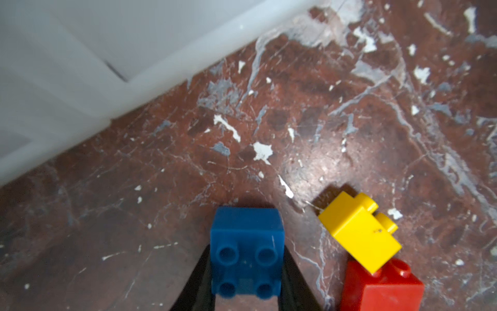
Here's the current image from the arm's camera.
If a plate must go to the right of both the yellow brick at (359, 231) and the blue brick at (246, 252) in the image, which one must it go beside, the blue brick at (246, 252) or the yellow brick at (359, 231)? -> the yellow brick
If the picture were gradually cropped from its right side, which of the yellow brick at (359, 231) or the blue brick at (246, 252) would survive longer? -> the blue brick
